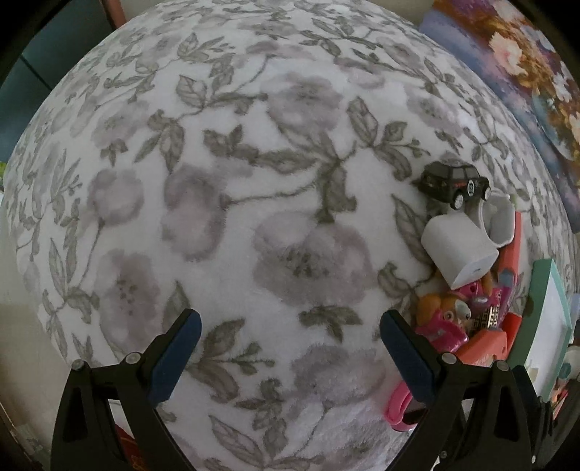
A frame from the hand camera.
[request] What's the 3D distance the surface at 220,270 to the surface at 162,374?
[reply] ~7.1 centimeters
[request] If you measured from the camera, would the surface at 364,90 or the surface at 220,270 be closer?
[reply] the surface at 220,270
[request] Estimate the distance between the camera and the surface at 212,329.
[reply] ~12.1 centimeters
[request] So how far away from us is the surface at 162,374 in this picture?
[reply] ~6.4 centimeters
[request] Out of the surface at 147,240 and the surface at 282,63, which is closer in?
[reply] the surface at 147,240
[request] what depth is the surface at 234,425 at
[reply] ~11.2 centimeters
